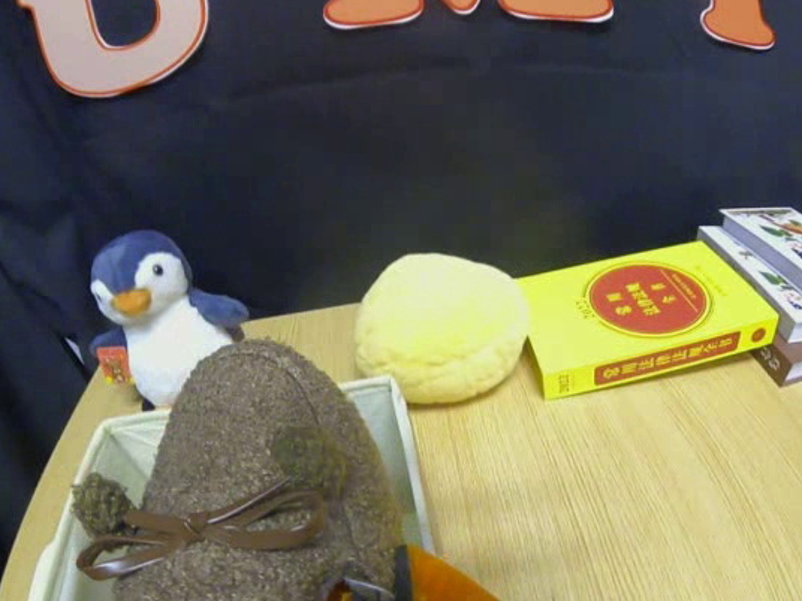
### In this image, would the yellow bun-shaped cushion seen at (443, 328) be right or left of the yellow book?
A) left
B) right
A

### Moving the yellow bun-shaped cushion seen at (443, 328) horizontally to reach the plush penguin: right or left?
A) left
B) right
A

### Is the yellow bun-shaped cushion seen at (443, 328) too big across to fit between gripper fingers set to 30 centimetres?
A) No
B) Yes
A

